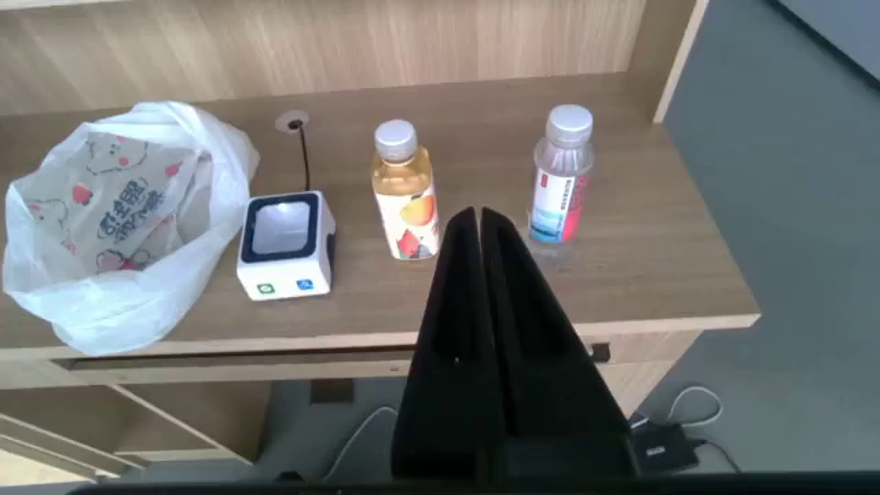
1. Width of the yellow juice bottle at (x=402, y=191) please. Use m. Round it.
0.06 m
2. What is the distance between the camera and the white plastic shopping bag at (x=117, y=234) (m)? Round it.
0.59 m
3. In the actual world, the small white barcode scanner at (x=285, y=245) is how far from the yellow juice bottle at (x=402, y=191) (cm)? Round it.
16 cm
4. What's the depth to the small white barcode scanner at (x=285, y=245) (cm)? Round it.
50 cm
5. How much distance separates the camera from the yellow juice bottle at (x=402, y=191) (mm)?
444 mm
